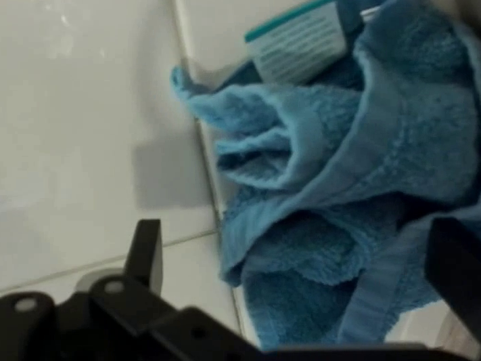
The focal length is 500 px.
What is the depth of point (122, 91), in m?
0.180
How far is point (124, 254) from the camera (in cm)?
20.8
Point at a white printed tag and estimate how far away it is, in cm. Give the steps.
Location: (300, 40)
Endpoints: (255, 67), (342, 24)
Apparent size = sqrt((342 - 255)**2 + (67 - 24)**2) = 97 px
Physical size ~ 3.4 cm
Depth = focal length * physical size / apparent size = 500 * 3.4 / 97 = 17.5 cm
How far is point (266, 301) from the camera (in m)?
0.225
